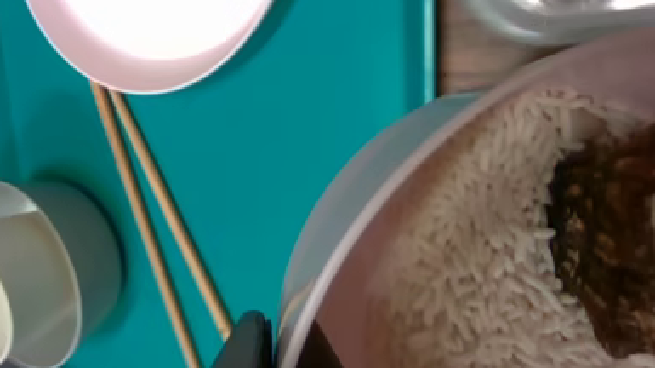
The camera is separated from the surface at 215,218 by 30.5 centimeters.
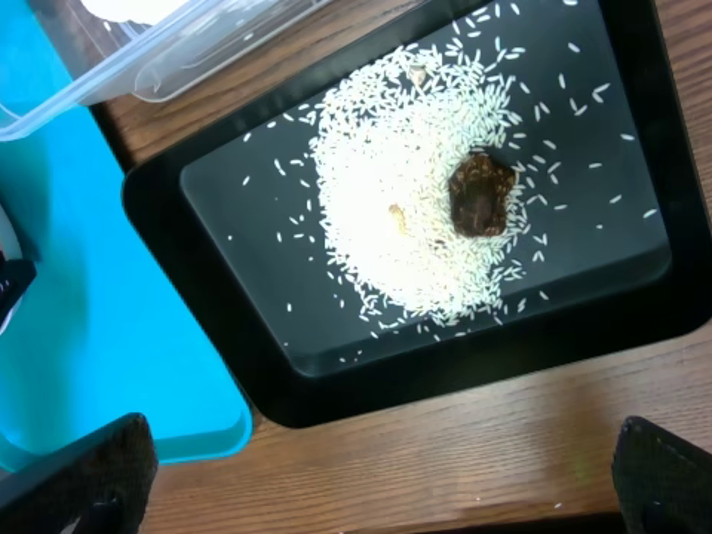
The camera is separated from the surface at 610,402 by 29.5 centimeters.
